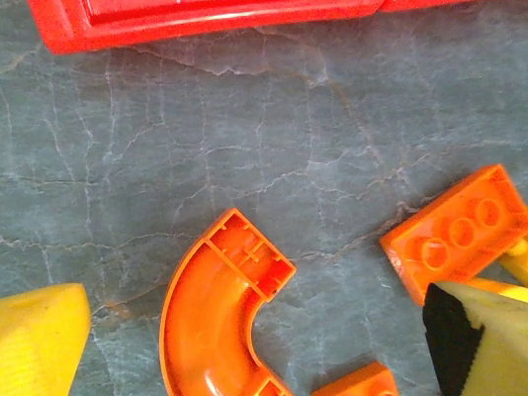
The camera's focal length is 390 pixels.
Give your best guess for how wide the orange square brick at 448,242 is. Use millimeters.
34 millimeters wide.
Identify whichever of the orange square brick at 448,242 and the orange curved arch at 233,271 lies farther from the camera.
The orange square brick, by depth.
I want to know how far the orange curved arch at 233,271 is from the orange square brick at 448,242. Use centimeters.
The distance is about 9.2 centimeters.
